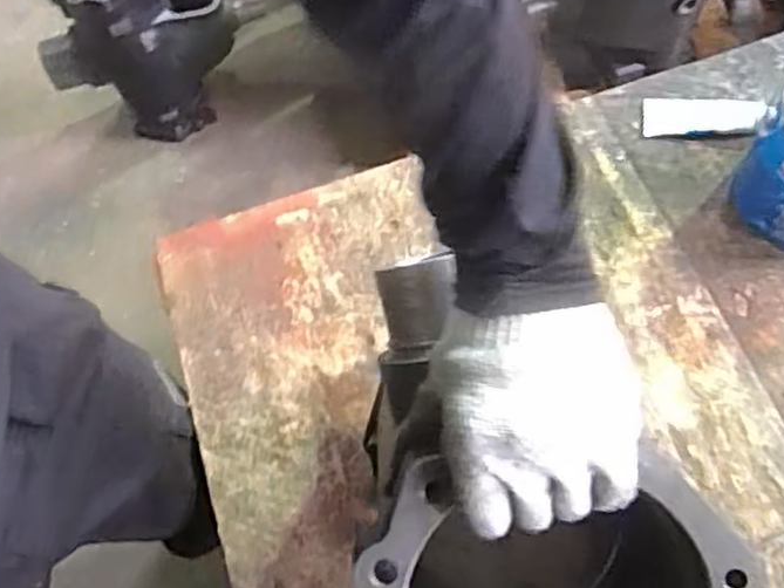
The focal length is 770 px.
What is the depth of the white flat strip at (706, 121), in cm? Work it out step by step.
Endpoints: (640, 115), (769, 115)
Actual size ≈ 15.6 cm
Apparent size = 769 − 640 = 129 px
Depth = focal length × actual size ÷ apparent size = 770 × 15.6 ÷ 129 = 93.1 cm
